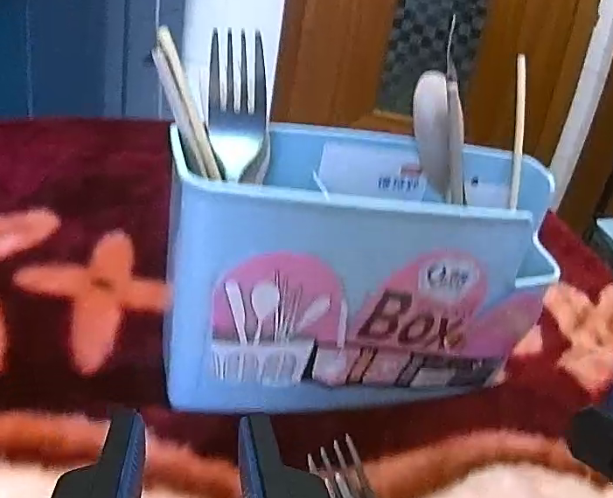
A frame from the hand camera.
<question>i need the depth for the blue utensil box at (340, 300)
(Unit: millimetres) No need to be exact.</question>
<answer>209</answer>
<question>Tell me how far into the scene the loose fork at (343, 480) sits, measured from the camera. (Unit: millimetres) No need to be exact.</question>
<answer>202</answer>
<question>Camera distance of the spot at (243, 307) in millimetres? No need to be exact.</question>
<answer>203</answer>
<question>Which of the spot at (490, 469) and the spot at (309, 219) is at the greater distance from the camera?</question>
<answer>spot at (490, 469)</answer>
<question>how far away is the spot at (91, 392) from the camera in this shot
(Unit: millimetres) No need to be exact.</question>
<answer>224</answer>
